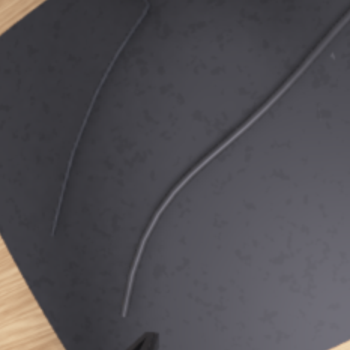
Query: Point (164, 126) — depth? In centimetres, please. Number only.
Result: 33.5
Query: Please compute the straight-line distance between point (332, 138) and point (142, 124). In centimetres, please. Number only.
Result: 13.0
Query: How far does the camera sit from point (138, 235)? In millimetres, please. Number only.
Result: 347
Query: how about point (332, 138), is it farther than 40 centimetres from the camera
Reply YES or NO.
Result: NO
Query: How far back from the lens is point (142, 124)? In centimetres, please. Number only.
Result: 33.9
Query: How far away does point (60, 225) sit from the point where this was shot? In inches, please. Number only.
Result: 14.3
